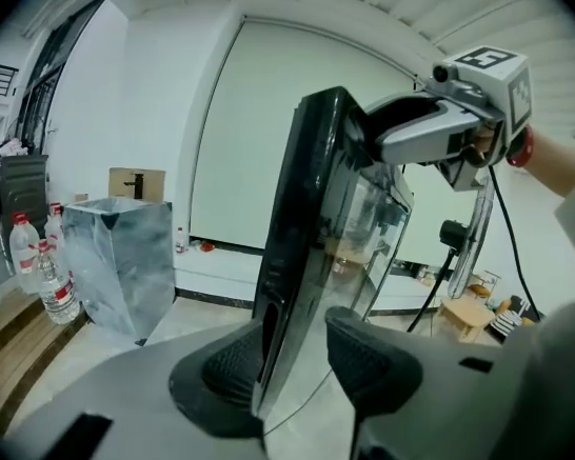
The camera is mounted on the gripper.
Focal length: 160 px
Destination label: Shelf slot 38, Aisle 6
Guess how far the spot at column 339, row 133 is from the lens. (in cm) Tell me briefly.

That's 8.3 centimetres.

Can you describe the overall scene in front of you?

I see a bright indoor room with pale walls and a large light-coloured panel or blind at the back. In the middle, a glossy black-edged object stands between two dark gripper fingers, and another gripping device holds it from the upper right. On the left are clear plastic bottles with red caps next to a grey box-like object, and a small wooden piece of furniture is on the right.

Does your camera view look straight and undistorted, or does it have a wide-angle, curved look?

Wide-angle and curved.

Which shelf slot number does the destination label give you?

The label gives shelf slot 38.

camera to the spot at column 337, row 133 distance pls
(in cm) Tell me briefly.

Looks like 8.1 centimetres.

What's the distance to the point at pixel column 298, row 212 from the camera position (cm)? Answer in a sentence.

The point at pixel column 298, row 212 sits about 9.2 centimetres away.

